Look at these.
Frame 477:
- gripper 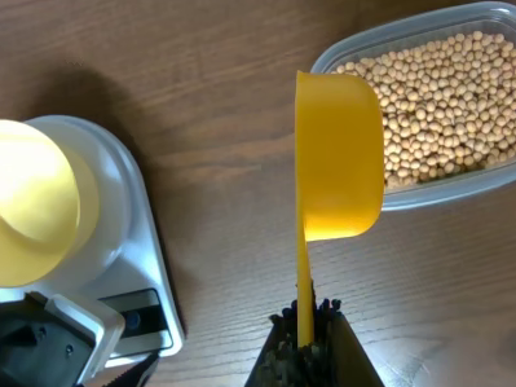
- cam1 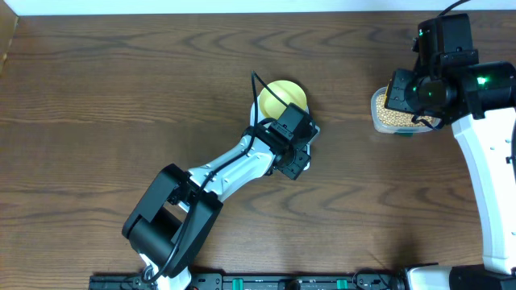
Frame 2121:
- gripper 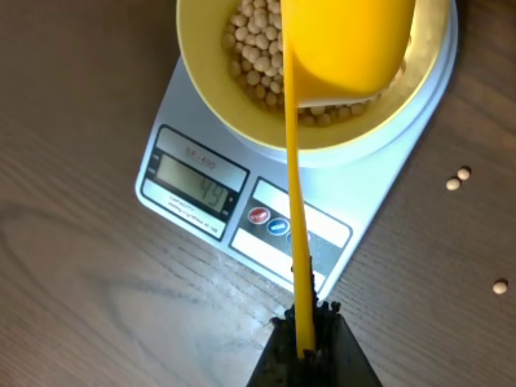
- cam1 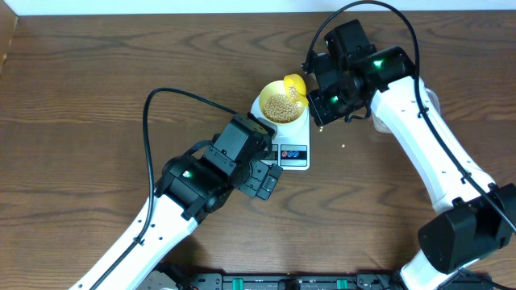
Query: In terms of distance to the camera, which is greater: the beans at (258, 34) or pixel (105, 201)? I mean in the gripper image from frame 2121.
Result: Looks like pixel (105, 201).
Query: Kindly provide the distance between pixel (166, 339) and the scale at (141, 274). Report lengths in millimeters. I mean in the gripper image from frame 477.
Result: My estimate is 60 millimeters.
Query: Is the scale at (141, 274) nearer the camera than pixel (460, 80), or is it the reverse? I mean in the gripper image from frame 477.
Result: The nearer one is pixel (460, 80).
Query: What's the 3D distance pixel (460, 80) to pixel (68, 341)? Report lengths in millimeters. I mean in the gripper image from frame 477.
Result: Approximately 296 millimeters.
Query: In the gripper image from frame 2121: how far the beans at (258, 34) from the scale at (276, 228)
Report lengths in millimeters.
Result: Approximately 116 millimeters.
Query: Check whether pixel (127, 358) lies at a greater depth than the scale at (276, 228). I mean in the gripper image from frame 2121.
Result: yes
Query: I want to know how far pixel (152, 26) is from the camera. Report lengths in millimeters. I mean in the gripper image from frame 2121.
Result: About 295 millimeters from the camera.
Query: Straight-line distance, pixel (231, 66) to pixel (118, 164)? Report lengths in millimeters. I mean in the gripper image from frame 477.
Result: Estimated: 124 millimeters.
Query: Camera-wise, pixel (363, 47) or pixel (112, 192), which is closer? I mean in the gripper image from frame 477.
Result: Pixel (363, 47) is closer.
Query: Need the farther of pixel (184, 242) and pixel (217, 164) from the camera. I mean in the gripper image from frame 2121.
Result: It would be pixel (184, 242).
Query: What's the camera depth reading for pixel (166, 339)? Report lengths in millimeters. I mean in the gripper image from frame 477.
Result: 362 millimeters, roughly.
